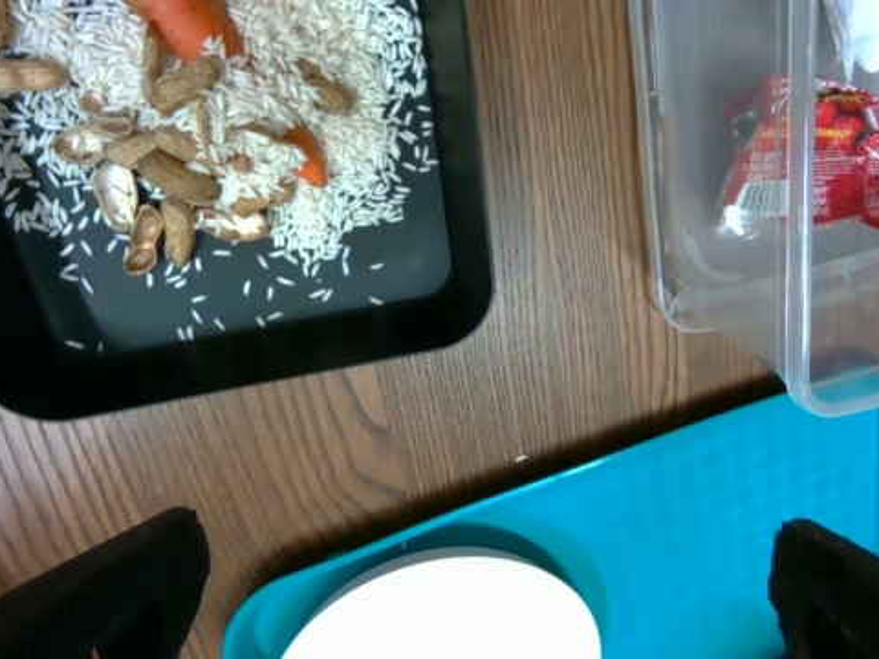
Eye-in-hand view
- For alignment with the tray near (22, 313), what lateral step should the arm take, in centimeters? Number only. Count right as positive.
= -18.2
- Distance of the tray near (22, 313) from the lens, in centimeters? Number only.
= 22.9
